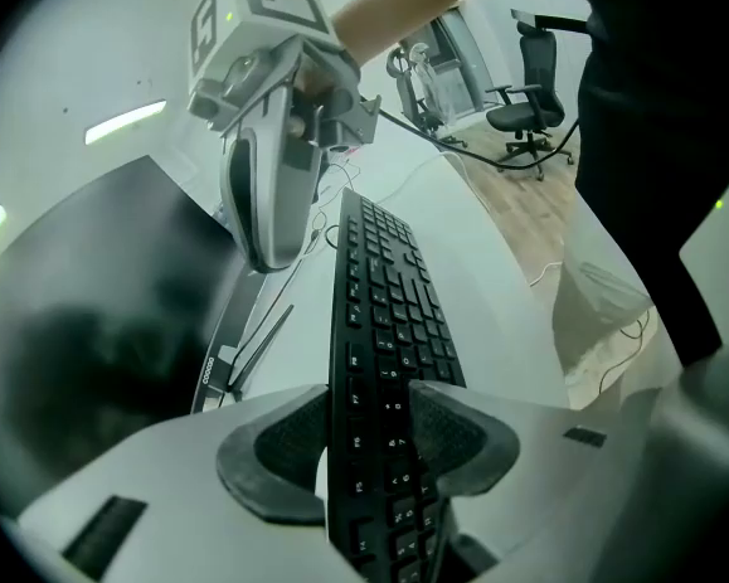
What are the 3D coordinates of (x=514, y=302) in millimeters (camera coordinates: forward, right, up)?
(165, 154, -12)

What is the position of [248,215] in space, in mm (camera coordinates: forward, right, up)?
(112, -78, 51)

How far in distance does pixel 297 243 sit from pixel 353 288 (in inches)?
2.27

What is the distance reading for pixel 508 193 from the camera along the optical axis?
121.1 cm

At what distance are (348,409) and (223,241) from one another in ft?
1.511

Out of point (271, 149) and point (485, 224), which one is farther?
point (485, 224)

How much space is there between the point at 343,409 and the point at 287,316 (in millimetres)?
329

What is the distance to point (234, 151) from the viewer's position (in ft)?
0.325

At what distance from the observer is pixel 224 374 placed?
13.56 inches

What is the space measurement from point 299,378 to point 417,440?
0.764ft

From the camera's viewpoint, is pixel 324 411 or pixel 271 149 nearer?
pixel 271 149

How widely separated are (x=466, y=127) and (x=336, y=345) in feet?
11.297

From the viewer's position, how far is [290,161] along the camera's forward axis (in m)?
0.080

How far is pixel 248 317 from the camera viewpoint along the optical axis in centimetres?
49.2

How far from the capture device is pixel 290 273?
19.67 inches

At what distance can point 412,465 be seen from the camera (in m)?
0.094

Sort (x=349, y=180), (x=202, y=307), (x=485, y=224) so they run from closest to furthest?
(x=485, y=224) → (x=202, y=307) → (x=349, y=180)

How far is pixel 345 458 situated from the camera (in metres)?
0.085

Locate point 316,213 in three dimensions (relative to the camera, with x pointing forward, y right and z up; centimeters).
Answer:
(66.8, -17.9, 29.2)

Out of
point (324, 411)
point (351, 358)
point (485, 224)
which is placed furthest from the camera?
point (485, 224)

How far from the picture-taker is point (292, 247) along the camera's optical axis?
0.329 feet

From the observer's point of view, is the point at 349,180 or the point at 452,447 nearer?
the point at 452,447

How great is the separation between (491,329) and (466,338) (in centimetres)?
2.7
